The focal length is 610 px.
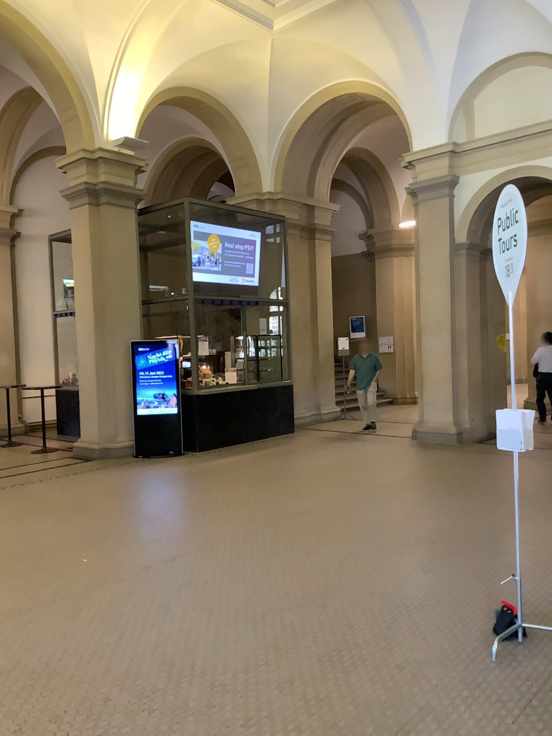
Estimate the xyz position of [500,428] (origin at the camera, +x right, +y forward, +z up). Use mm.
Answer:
(1204, 3264, -365)

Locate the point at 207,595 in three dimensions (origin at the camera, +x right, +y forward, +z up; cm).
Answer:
(-45, 404, -156)

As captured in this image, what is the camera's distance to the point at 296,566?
4520 mm

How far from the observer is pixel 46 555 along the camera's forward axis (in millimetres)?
4852

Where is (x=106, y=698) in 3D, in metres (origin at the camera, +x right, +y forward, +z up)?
(-0.80, 2.90, -1.61)

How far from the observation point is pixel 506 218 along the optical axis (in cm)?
321

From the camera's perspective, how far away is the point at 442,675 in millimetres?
2988

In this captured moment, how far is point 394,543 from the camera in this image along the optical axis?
491 centimetres

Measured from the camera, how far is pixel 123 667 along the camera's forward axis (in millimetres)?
3170

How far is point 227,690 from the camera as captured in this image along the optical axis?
116 inches

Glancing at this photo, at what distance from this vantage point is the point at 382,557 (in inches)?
181

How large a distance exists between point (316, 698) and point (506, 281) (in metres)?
2.35

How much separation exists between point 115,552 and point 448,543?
2.66 m

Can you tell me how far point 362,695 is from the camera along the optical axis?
9.40ft
